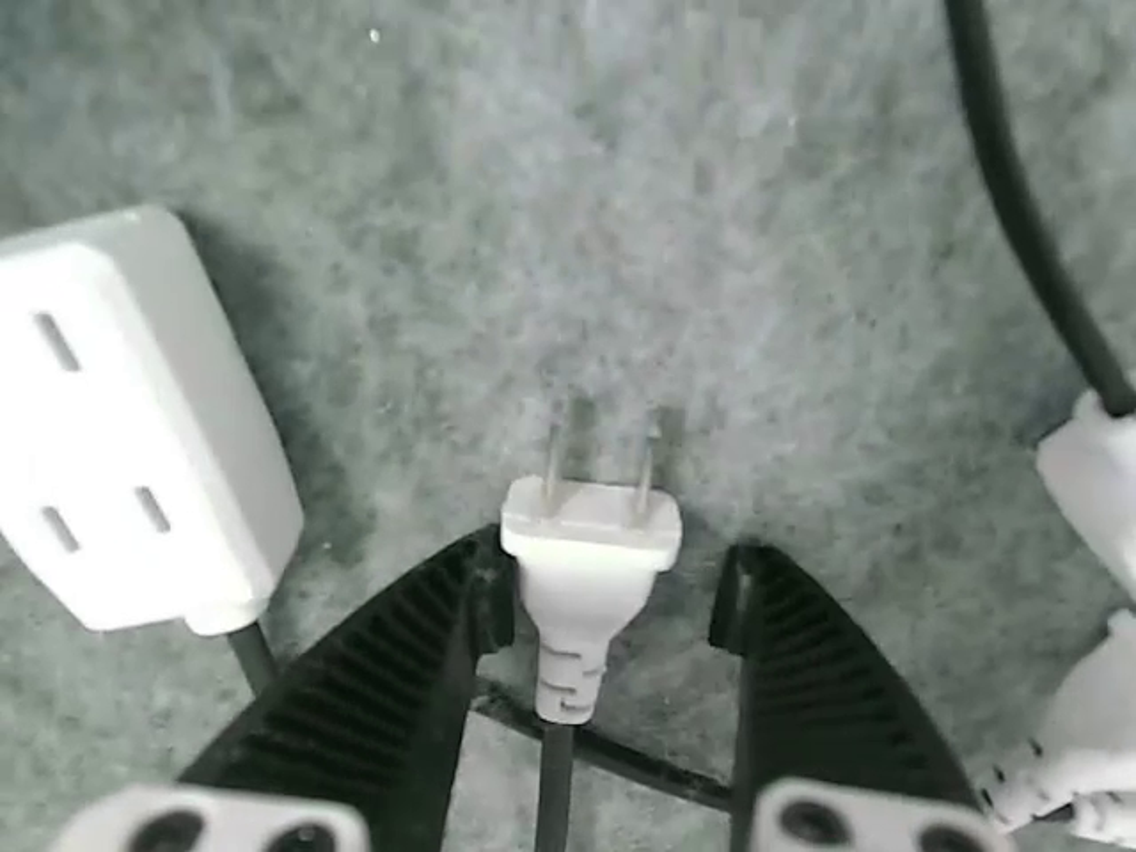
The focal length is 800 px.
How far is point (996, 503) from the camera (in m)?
0.119
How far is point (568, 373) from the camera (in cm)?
10.9
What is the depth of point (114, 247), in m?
0.086
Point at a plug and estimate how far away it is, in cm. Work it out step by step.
Pixel: (590, 542)
Edges: (521, 586), (676, 554)
Size in pixels = √((676 − 521)² + (586 − 554)²) = 158 px
True size ≈ 2.2 cm
Depth = focal length × true size ÷ size in pixels = 800 × 2.2 ÷ 158 = 11.1 cm
